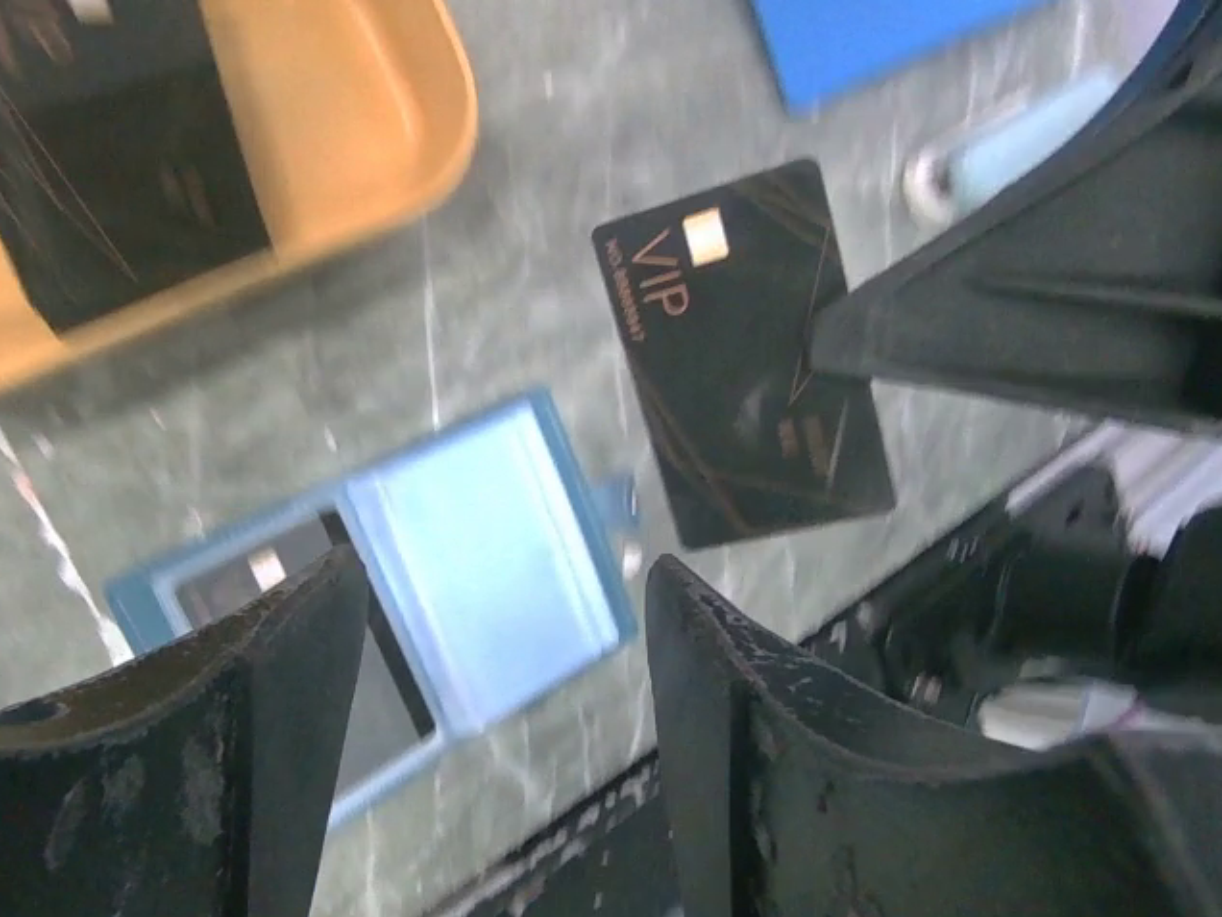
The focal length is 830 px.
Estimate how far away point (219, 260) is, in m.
0.226
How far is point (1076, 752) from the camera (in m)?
0.036
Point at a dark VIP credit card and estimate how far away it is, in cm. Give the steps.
Location: (723, 270)
Edge pixels: (704, 193), (782, 530)
Size in the image = √((782 - 704)² + (530 - 193)²) = 346 px
True size ≈ 8.2 cm
Distance from the camera = focal length · true size / size in the image = 830 · 8.2 / 346 = 19.7 cm
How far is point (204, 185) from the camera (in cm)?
22.4
